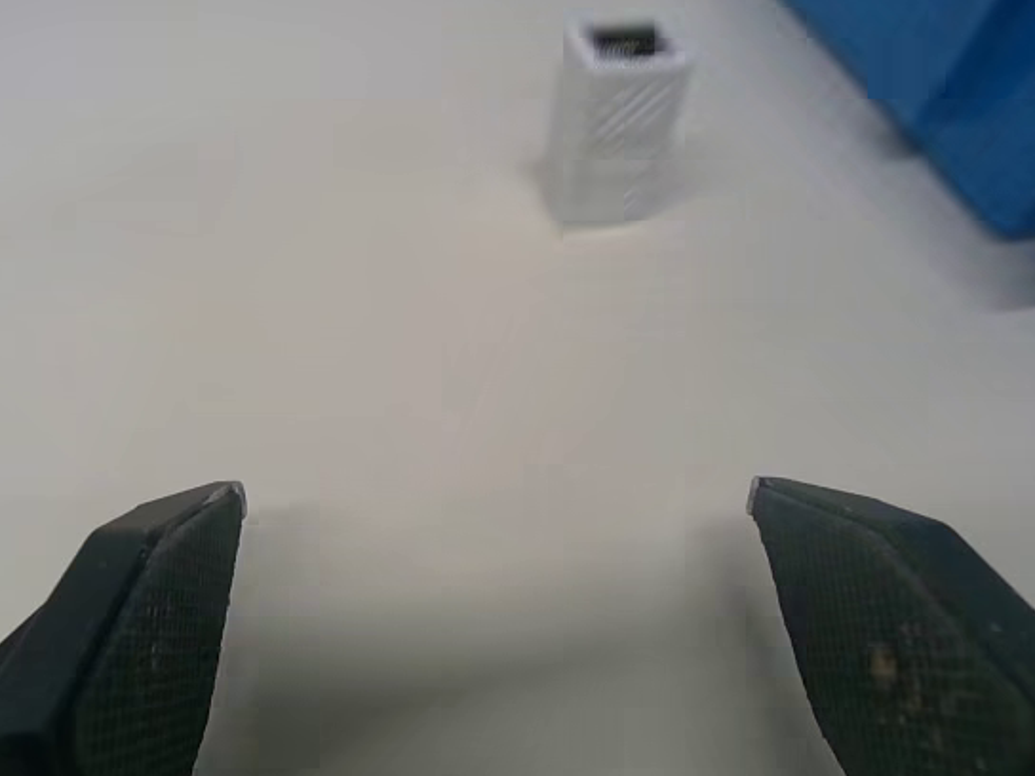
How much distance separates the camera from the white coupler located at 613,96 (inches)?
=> That's 5.5 inches.
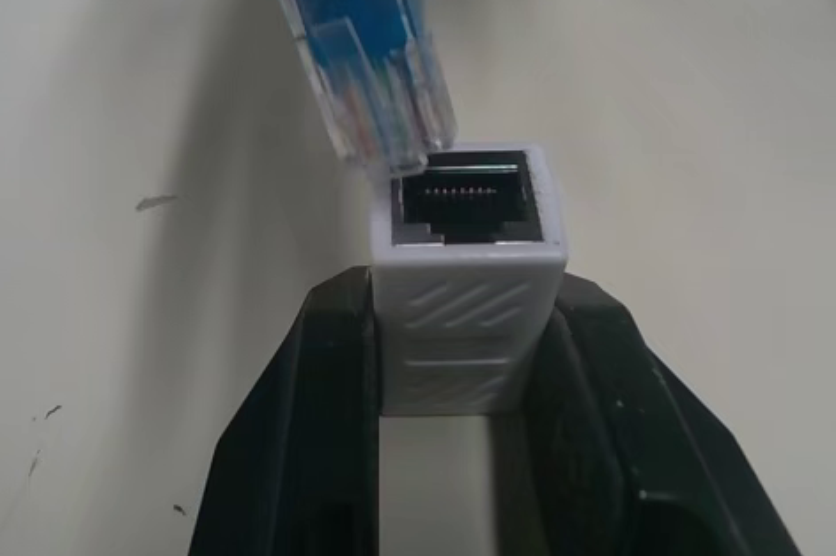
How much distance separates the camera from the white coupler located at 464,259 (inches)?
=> That's 2.9 inches.
